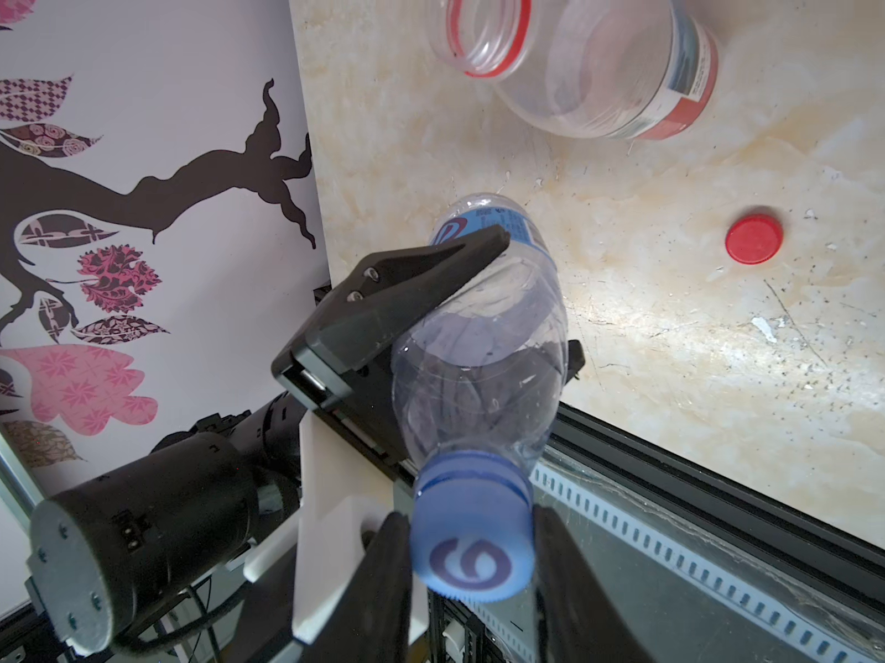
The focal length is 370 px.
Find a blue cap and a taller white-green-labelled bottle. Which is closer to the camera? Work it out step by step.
Blue cap: pixel (473, 516), depth ≈ 8.4 cm
Taller white-green-labelled bottle: pixel (594, 67), depth ≈ 14.8 cm
Comparison: 8.4 < 14.8
Answer: blue cap
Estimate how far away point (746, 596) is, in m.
0.34
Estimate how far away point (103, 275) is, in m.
0.48
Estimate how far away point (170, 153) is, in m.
0.50
